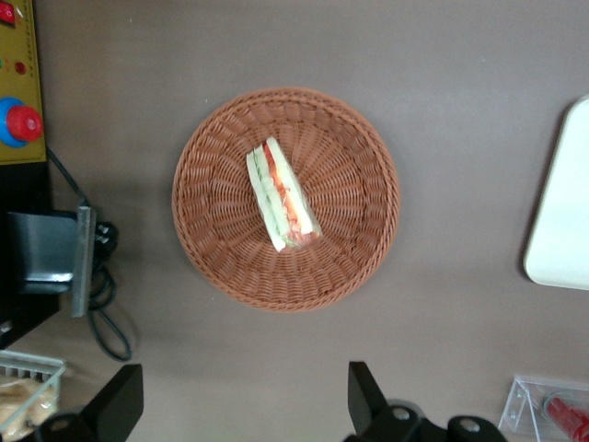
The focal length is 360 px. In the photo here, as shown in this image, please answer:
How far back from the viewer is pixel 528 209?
509mm

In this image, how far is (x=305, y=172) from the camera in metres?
0.484

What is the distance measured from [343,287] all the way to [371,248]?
0.213 feet

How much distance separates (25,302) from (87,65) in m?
0.328

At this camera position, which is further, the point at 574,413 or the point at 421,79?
the point at 574,413

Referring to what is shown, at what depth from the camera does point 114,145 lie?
0.499 metres

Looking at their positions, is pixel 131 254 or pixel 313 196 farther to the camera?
pixel 131 254

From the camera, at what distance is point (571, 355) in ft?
1.839

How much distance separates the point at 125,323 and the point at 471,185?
564 mm

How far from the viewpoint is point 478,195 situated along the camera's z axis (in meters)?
0.506

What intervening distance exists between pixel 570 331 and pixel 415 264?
0.884ft

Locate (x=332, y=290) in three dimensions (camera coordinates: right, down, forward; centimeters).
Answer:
(4.9, 8.9, 49.0)

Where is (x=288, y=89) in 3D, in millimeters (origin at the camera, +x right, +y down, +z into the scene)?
(-10, -161, 423)

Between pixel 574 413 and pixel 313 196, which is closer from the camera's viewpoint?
pixel 313 196

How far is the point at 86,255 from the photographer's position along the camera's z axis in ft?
1.499

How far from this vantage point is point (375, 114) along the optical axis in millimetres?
483

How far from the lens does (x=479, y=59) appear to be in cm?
46.4
